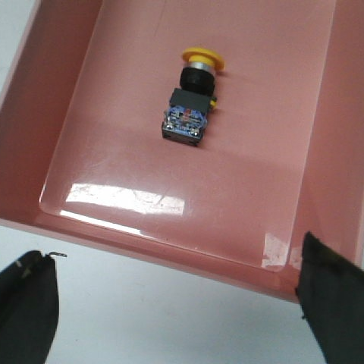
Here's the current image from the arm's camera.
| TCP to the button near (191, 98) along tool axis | 21.4 cm |
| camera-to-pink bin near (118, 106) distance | 33.8 cm |
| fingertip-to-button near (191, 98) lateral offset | 1.5 cm right |
